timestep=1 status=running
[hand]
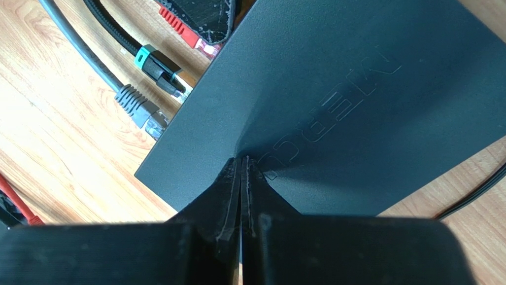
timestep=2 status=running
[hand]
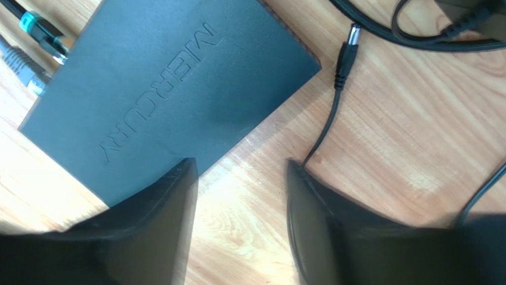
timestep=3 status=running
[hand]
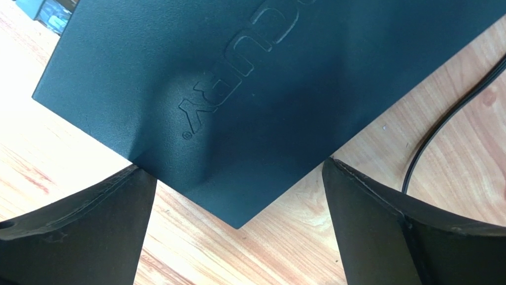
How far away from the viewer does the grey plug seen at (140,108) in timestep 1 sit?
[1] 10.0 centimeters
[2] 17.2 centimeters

2

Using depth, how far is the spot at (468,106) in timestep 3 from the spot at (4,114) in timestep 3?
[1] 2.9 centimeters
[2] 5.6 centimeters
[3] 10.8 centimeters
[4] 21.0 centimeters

4

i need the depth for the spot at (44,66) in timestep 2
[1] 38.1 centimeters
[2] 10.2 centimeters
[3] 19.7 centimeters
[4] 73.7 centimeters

3

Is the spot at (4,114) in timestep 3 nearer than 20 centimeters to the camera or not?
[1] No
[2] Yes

2

